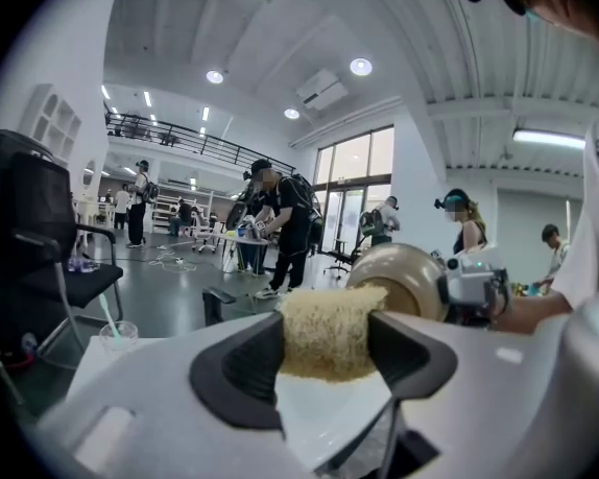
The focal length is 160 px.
Find out if the bowl located at (403, 278) is farther than 0.07 meters from the camera
Answer: yes
Find out if point (359, 113) is farther than 2 meters from the camera
Answer: yes
Find out if point (184, 273) is farther than 3.2 meters from the camera
Answer: no
Find out if point (187, 286) is farther than 4 meters from the camera
Answer: no
Find out if point (374, 125) is farther than 2 meters from the camera
Answer: yes
Find out if point (272, 305) is farther than 1.1 meters from the camera
Answer: yes
Is it the case that point (319, 313) is closer to the camera than point (457, 172)?
Answer: yes
